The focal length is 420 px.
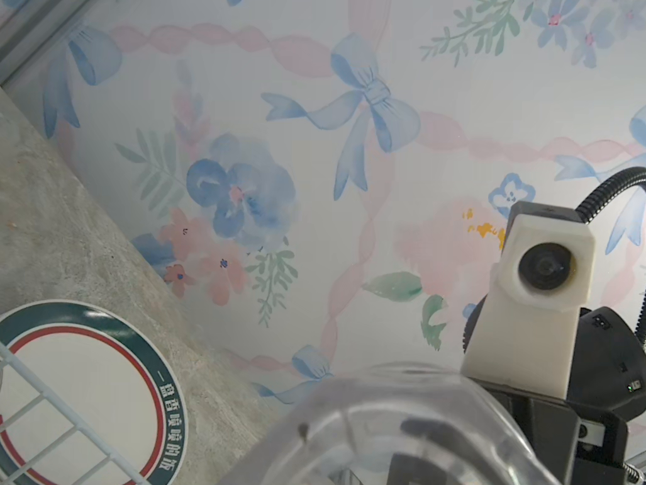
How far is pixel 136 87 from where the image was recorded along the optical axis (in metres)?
0.61

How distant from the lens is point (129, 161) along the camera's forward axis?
0.64 metres

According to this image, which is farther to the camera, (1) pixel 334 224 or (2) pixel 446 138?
(1) pixel 334 224

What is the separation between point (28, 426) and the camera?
32.9 cm

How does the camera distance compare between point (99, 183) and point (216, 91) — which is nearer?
point (216, 91)

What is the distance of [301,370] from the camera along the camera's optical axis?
68.1cm

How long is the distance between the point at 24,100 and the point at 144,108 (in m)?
0.15

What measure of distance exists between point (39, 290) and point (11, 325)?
97 mm

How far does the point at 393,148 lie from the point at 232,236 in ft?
0.85

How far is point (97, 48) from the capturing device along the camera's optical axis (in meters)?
0.60

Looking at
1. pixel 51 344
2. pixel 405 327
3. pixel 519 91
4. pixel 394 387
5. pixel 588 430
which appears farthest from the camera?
pixel 405 327

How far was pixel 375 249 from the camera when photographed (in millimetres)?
615

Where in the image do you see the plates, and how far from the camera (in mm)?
(105, 380), 406 mm

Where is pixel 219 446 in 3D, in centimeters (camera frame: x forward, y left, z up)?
(50.8, 12.1, -23.0)

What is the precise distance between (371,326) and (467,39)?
39.1cm

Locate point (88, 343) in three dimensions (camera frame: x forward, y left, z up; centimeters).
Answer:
(41.2, 21.0, -8.8)

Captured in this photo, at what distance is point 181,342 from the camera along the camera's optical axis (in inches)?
22.17

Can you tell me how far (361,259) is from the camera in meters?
0.62
